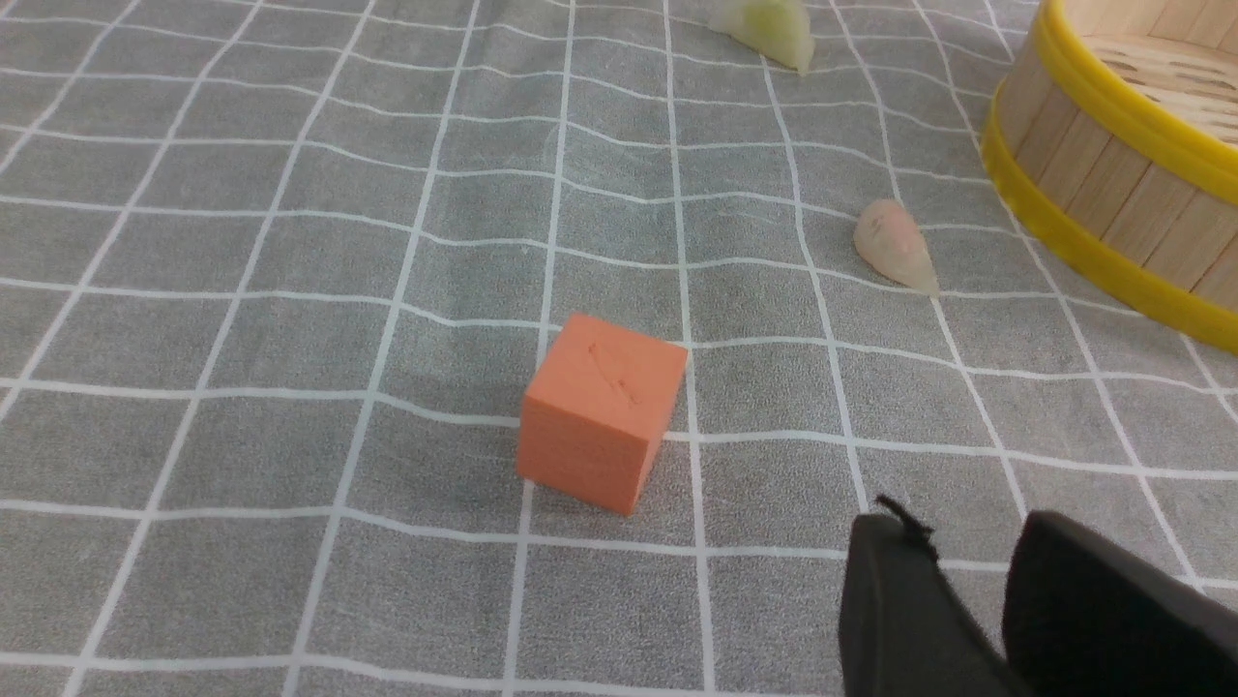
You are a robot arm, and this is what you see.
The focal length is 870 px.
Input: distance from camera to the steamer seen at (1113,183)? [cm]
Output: 32.6 centimeters
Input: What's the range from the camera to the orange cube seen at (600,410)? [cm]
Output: 21.0 centimeters
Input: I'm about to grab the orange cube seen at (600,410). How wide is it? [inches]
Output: 1.4 inches
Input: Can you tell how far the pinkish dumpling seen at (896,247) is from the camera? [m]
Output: 0.334 meters
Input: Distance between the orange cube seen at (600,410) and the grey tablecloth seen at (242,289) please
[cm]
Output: 13.4 centimeters
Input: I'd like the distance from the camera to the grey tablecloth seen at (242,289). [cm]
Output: 27.3 centimeters
